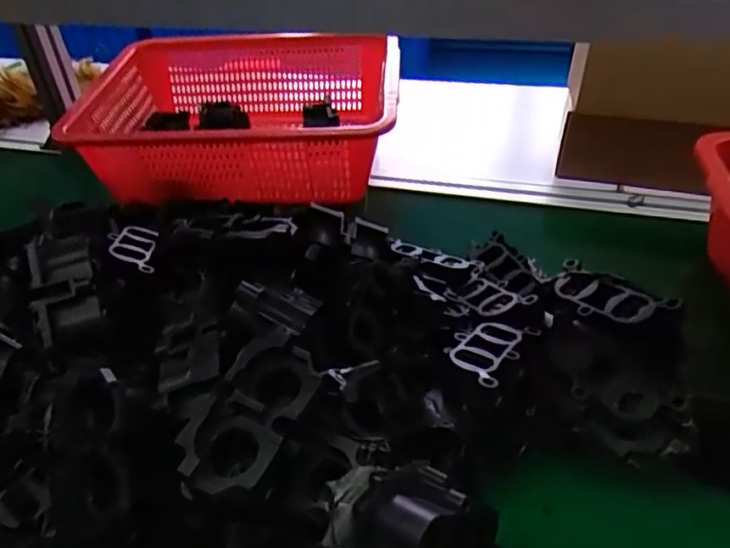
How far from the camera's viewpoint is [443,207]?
0.776 meters

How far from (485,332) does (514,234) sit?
1.111 ft

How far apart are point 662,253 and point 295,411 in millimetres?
477

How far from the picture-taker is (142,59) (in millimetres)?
824

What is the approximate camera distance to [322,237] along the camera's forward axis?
528mm

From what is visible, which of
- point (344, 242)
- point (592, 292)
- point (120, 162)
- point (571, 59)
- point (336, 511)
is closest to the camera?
point (336, 511)

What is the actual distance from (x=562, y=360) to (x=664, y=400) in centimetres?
6.3

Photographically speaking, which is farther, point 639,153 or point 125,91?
point 125,91

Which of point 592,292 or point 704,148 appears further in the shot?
point 704,148

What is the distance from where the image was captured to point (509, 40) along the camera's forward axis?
0.760 m

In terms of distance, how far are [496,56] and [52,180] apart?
59.7 centimetres

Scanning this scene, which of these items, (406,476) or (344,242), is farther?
(344,242)

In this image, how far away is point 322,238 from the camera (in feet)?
1.732

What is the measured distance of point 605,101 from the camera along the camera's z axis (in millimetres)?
676

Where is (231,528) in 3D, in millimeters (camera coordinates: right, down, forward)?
(-83, 158, 363)

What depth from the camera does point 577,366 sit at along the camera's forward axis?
1.346 ft

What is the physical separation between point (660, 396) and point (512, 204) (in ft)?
1.301

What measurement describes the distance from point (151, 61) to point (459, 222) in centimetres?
49.8

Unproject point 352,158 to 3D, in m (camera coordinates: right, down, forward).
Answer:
(-0.015, -0.130, 0.669)

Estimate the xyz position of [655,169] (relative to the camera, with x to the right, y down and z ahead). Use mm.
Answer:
(331, -120, 708)

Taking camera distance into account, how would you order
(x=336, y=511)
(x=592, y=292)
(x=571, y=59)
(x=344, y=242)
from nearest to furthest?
(x=336, y=511) → (x=592, y=292) → (x=344, y=242) → (x=571, y=59)

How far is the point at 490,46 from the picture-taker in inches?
30.12

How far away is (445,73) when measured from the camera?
782 mm
